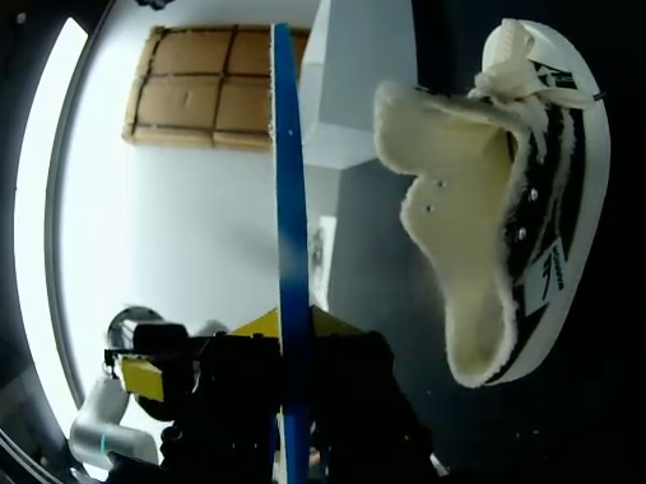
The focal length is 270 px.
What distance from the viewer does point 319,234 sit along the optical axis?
152.0cm

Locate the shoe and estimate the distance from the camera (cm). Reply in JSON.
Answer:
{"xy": [509, 204], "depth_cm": 8.8}

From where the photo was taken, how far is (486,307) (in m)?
0.161

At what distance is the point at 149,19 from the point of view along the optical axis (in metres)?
1.117

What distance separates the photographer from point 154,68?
1138 mm

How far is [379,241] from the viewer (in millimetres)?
447

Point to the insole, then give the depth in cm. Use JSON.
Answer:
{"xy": [292, 204], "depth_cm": 8.5}

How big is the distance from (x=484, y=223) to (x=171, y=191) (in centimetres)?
158.9

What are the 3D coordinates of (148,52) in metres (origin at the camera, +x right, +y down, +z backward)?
(-1.071, -1.157, -1.101)

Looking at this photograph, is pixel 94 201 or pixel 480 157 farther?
pixel 94 201

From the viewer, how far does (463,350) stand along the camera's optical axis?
0.550ft

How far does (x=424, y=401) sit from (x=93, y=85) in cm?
226.2

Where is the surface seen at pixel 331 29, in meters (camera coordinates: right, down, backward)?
(0.019, -0.282, -0.281)

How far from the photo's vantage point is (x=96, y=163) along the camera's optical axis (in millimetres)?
1223

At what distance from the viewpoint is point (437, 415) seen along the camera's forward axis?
22.6cm

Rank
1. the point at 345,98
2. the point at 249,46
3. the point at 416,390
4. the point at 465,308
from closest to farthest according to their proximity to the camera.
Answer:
1. the point at 465,308
2. the point at 416,390
3. the point at 345,98
4. the point at 249,46

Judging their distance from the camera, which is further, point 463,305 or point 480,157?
point 463,305

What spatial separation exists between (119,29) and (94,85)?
49.7cm

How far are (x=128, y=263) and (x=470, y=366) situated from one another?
1.774m
